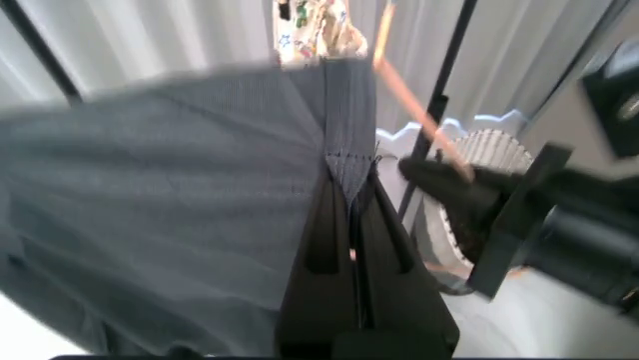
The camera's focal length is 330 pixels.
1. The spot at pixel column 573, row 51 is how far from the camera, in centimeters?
145.7 centimeters
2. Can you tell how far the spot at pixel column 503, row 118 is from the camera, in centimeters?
174.2 centimeters
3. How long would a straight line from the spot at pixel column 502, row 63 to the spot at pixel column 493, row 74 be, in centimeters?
5.7 centimeters
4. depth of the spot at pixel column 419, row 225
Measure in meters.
1.051 meters
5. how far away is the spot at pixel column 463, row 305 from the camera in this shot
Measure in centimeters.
111.9 centimeters
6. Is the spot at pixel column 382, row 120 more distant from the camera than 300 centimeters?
no
